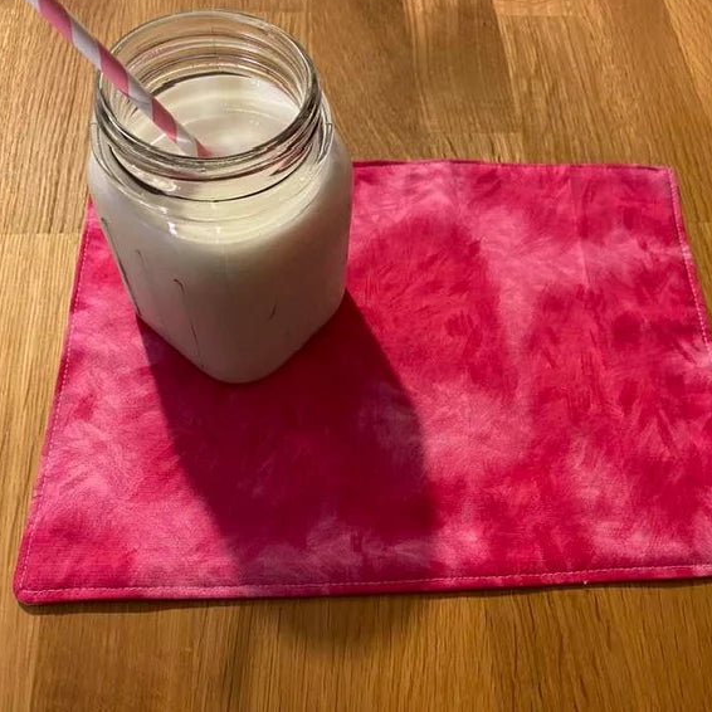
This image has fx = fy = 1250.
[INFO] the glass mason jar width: 0.084 m.
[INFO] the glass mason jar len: 0.123 m.
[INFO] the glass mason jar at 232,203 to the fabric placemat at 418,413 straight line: 0.111 m.
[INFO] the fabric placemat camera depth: 0.456 m.
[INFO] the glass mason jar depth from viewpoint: 0.394 m.
